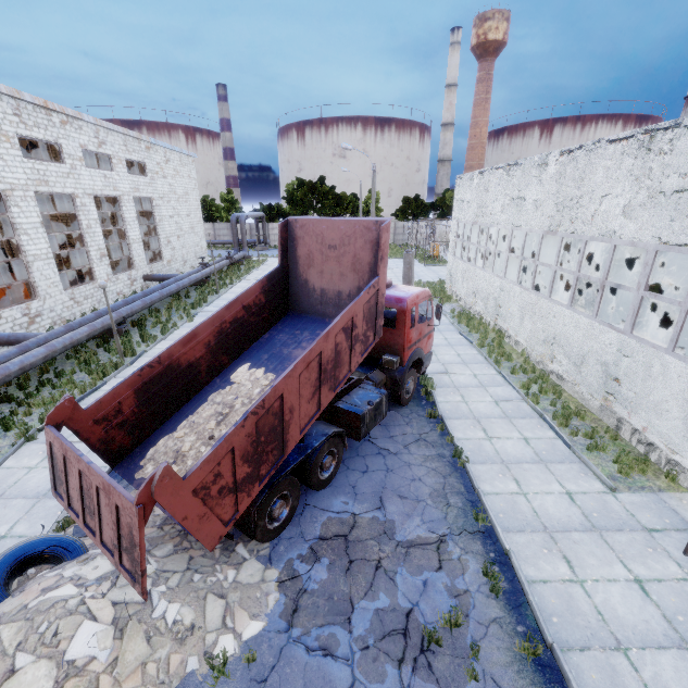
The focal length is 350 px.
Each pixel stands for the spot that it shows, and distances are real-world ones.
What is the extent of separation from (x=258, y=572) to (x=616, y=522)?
23.9ft

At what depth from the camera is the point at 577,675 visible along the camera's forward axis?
4902 mm

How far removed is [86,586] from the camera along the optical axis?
5.22 m

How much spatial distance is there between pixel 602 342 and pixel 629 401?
1.90 m

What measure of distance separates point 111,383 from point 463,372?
531 inches

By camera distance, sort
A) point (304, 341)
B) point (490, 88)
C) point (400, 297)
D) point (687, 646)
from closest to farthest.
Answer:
1. point (687, 646)
2. point (304, 341)
3. point (400, 297)
4. point (490, 88)

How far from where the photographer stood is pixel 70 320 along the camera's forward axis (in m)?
18.5

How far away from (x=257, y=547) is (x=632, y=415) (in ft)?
33.4

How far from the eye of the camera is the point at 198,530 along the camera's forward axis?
4.90 metres

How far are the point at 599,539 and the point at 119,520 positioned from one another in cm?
846

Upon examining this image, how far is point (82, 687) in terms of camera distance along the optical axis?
4265 millimetres

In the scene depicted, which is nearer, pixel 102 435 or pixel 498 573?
pixel 498 573

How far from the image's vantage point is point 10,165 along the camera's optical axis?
53.3 ft

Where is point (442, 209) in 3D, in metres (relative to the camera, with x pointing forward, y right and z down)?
(59.95, 17.03, -23.21)

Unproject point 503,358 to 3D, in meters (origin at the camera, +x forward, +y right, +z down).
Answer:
(14.72, 6.74, 0.60)

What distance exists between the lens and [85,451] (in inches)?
370

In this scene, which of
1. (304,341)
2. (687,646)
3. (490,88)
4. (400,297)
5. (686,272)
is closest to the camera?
(687,646)

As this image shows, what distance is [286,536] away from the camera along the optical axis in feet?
22.9

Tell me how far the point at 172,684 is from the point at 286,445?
3443mm

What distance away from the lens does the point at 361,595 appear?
5918 millimetres

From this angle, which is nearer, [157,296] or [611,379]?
[611,379]

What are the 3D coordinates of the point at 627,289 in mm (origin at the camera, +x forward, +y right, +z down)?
(9724, 7900, -1514)

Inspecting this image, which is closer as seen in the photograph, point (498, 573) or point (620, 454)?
point (498, 573)
